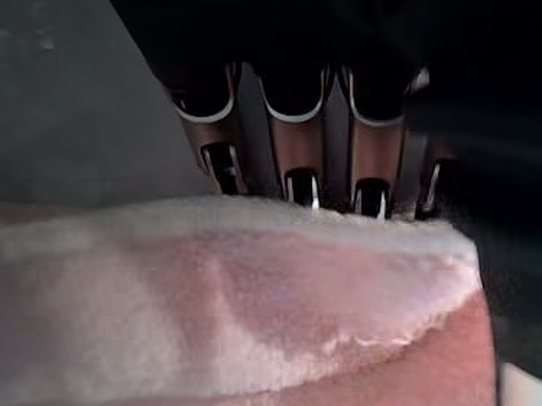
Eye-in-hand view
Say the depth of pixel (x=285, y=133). Roughly 10.1 cm.
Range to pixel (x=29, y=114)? 14.0 cm.
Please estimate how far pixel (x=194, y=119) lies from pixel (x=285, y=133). roughly 1.9 cm
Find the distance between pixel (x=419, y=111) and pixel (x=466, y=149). 0.9 cm or so.
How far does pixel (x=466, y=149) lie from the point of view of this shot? Its depth is about 6.5 cm.
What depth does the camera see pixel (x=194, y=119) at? 10.3 cm.
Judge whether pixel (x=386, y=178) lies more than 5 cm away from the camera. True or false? true
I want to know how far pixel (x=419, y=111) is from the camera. Approximately 6.9 cm.
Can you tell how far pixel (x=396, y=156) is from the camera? About 9.7 cm from the camera.
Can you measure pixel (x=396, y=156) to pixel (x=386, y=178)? 0.5 cm or so.
